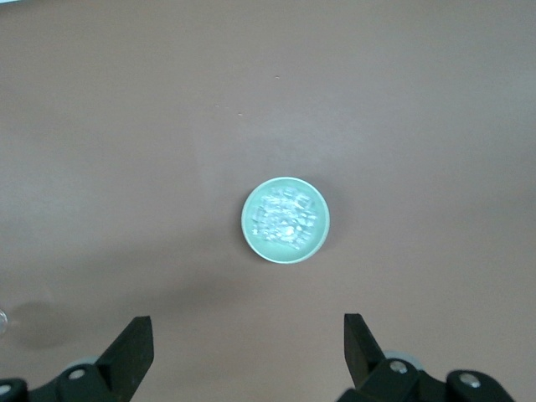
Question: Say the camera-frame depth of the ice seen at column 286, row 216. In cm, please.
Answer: approx. 53.1 cm

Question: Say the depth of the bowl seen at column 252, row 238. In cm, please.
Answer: approx. 52.0 cm

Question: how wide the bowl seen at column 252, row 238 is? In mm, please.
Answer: approx. 138 mm

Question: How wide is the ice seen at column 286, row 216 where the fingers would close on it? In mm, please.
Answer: approx. 95 mm

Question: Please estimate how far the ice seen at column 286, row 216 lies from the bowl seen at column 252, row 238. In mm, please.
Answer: approx. 65 mm

